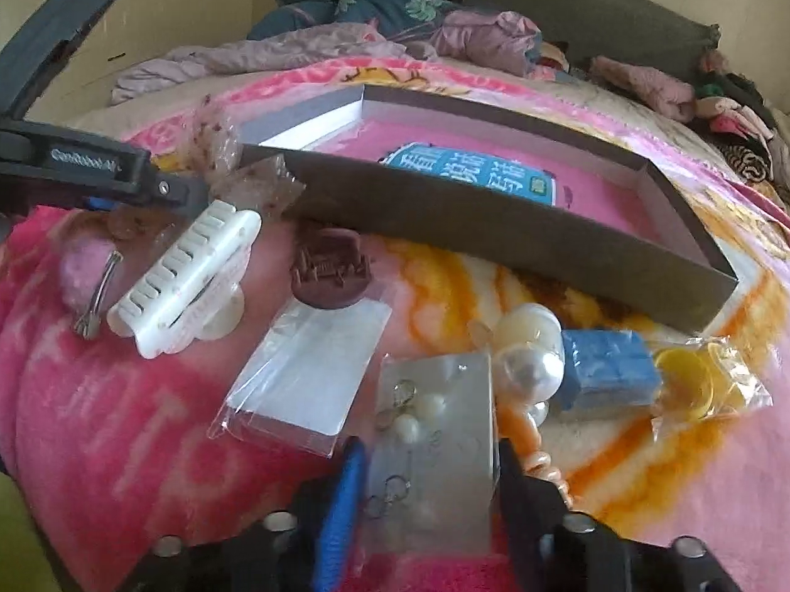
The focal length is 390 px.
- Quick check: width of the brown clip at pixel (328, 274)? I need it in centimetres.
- Around 2.9 centimetres, I'd say.
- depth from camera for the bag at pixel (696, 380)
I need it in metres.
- The camera is 0.149 metres from the bag at pixel (696, 380).
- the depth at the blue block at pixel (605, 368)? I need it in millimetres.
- Close to 135 millimetres.
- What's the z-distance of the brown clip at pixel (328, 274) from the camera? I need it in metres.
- Close to 0.131 metres.
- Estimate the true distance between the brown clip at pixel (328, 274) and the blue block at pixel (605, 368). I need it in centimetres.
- Close to 10.7 centimetres.
